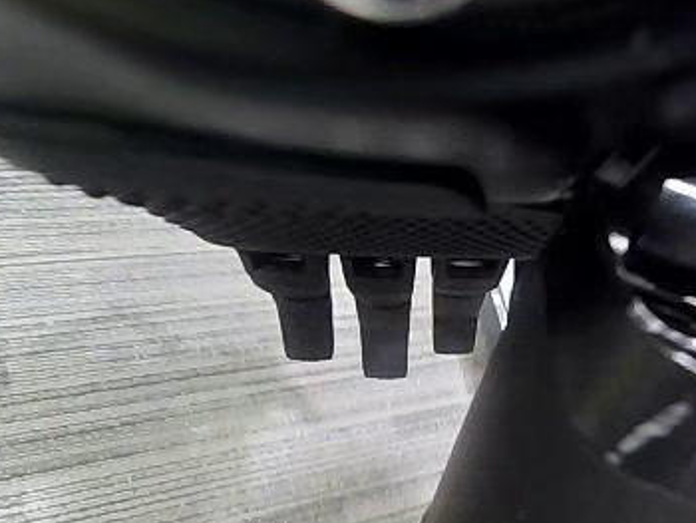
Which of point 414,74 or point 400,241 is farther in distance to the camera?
point 400,241

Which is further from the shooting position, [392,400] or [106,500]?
[392,400]

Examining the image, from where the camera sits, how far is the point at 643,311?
5.8 centimetres

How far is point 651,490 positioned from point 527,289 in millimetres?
29

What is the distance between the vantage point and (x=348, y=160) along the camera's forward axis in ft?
0.21

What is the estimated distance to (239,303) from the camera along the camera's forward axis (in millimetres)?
647

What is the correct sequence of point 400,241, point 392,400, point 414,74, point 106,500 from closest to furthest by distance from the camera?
point 414,74, point 400,241, point 106,500, point 392,400

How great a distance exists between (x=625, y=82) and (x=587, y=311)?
0.02 m

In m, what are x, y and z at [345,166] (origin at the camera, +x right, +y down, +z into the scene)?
(0.000, -0.010, 0.066)

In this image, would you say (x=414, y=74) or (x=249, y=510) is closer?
(x=414, y=74)

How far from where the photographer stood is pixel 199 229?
0.09 m

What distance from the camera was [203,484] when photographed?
563 millimetres

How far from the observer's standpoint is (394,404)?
63.7 cm

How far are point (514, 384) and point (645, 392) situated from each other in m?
0.02

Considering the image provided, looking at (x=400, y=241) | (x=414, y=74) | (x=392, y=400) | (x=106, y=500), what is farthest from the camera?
(x=392, y=400)

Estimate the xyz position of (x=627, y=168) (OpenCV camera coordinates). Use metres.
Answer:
(0.029, -0.010, 0.062)

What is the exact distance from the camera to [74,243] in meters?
0.64

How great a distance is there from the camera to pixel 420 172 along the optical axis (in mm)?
65

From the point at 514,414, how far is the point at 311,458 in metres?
0.55

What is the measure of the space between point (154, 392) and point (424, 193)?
570 millimetres

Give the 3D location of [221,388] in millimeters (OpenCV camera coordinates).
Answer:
(-121, 125, 604)

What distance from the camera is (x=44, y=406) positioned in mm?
567
